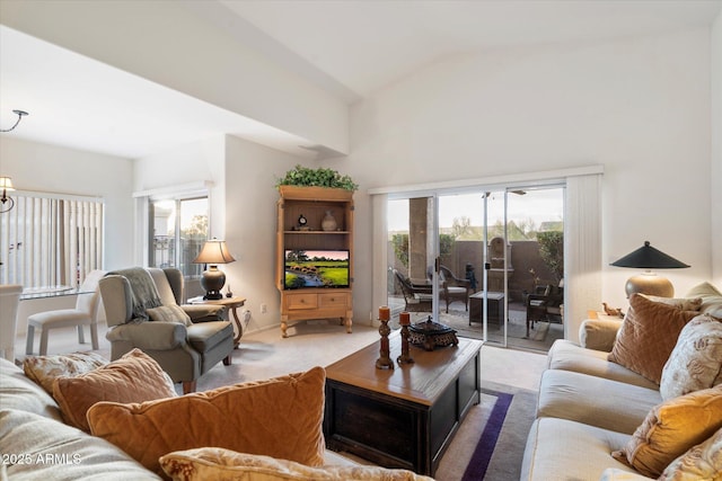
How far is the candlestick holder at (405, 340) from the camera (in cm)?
215.2
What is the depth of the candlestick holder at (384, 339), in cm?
207.8
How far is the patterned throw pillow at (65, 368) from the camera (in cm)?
98.6
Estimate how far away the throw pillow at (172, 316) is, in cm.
278.4
